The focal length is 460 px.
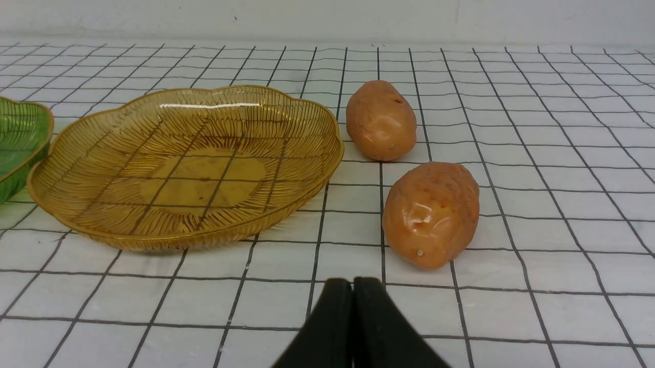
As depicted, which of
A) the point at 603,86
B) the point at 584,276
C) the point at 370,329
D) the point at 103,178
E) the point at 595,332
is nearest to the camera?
the point at 370,329

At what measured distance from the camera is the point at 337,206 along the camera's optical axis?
39.3cm

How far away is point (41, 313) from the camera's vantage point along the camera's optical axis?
0.30m

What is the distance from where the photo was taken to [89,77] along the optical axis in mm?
637

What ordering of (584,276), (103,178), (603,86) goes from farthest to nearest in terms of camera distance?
(603,86) > (103,178) > (584,276)

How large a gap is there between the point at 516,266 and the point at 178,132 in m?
0.34

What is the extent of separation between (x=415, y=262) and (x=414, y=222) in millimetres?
30

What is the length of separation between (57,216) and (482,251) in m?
0.31

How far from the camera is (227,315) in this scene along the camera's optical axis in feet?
0.98

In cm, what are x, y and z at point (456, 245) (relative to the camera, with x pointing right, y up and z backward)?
(7.9, -3.5, -30.8)

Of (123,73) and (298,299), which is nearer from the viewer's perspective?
(298,299)

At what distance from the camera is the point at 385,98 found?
43.0 cm

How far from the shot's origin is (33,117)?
45.8 cm

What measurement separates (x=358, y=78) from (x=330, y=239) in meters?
0.33

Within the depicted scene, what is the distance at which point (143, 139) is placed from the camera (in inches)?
18.20

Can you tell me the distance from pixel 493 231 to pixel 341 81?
33.1 centimetres

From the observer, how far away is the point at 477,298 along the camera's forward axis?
0.31m

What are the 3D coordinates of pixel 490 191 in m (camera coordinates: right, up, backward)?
(0.135, 0.000, -0.409)

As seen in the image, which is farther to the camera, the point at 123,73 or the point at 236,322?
the point at 123,73

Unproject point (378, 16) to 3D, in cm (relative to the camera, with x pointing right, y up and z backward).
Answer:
(6.3, 27.1, -71.5)

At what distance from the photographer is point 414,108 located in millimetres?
550

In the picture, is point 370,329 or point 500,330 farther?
point 500,330

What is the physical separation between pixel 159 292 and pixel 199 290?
0.03 metres
